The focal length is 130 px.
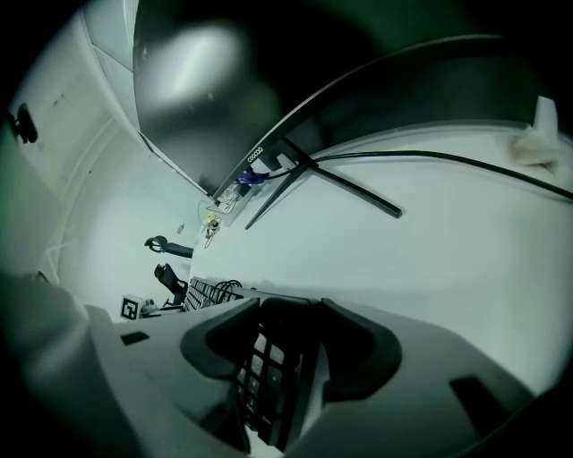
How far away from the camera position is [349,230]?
0.140 metres

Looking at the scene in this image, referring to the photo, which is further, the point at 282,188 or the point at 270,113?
the point at 282,188

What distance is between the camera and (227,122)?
0.503 feet

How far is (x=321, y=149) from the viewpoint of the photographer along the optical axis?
0.287 meters

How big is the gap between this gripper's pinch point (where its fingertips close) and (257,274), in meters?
0.118

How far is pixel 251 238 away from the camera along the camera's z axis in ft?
0.999

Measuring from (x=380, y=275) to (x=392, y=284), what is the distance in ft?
0.042

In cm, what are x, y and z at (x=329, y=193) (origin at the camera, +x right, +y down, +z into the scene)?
(6.2, -5.6, 19.7)

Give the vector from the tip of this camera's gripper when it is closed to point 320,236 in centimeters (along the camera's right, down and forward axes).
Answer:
(4.6, -4.6, 5.8)

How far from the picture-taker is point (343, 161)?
218 mm

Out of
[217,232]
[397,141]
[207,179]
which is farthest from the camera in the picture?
[217,232]

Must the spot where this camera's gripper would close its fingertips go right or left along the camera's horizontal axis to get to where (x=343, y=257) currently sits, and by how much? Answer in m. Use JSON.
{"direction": "right", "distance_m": 0.062}

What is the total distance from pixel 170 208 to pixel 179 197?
280 millimetres

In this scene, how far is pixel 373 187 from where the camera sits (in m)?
0.145

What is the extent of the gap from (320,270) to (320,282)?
13mm

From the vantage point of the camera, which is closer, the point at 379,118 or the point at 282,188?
the point at 379,118

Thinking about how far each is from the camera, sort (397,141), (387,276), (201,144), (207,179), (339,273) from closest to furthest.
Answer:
1. (387,276)
2. (339,273)
3. (397,141)
4. (201,144)
5. (207,179)

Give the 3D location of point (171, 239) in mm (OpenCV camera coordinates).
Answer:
(-2265, 166, 2155)

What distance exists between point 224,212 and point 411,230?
1.752 feet

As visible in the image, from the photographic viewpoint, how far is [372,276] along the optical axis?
100 millimetres

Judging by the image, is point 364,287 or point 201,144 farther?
point 201,144

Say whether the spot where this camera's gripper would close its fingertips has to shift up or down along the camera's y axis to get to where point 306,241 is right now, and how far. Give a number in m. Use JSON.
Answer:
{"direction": "up", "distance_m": 0.039}

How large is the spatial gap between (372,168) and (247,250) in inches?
10.62

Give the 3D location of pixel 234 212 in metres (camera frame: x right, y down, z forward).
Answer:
(-0.215, -0.073, 0.516)

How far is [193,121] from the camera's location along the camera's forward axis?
0.167 meters

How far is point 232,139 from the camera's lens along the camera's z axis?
0.181 m

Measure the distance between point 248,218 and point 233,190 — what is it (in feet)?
0.614
